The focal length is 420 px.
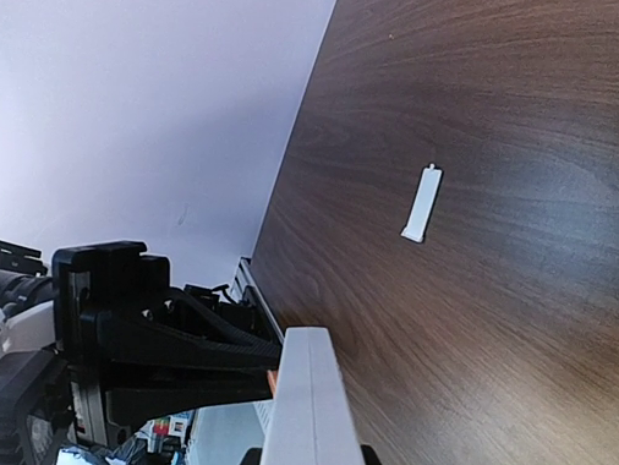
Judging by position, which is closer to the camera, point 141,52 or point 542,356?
point 542,356

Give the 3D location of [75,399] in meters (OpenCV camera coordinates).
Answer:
(-0.107, 0.076, 0.159)

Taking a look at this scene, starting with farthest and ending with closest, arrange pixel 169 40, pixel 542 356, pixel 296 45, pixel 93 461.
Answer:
pixel 93 461 > pixel 296 45 > pixel 169 40 > pixel 542 356

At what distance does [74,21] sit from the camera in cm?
60.2

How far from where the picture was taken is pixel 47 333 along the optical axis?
0.501ft

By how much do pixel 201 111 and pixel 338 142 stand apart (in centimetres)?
31.4

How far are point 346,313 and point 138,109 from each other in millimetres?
534

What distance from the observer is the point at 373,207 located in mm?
415

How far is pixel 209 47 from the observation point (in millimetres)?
692

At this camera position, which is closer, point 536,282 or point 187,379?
point 187,379

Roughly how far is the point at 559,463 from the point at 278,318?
44.8cm

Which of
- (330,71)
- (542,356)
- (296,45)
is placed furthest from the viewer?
(296,45)

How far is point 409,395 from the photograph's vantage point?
29.5 cm

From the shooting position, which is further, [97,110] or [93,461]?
[93,461]

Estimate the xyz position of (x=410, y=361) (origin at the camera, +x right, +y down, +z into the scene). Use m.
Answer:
(0.078, 0.099, 0.305)

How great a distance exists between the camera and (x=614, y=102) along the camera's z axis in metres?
0.185

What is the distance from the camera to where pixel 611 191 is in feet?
0.599

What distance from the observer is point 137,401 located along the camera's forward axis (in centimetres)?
16.1

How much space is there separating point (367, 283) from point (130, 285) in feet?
0.796

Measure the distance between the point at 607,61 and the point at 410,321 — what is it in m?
0.237

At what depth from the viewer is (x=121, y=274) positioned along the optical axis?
19.2 cm

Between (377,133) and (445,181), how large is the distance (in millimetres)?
143

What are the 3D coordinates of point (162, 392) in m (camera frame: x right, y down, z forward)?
(-0.064, 0.069, 0.163)
